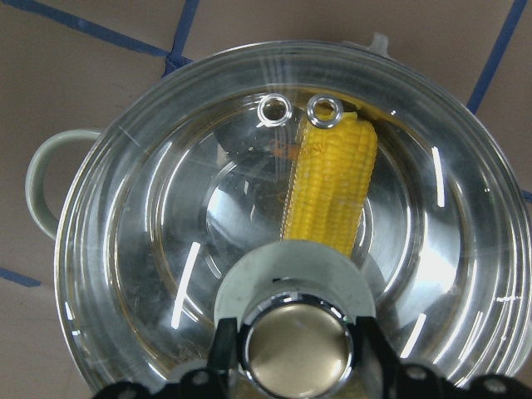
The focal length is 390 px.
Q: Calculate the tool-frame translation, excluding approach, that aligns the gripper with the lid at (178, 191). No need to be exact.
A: Move the gripper 0.08 m left and 0.05 m up.
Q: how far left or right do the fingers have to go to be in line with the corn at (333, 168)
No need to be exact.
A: That's 0.03 m right.
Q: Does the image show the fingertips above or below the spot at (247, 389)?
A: In the image, the fingertips are above the spot at (247, 389).
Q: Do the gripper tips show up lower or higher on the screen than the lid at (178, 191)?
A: The gripper tips are lower in the image.
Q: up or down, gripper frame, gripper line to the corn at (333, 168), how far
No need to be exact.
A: 0.07 m up in the wrist view.
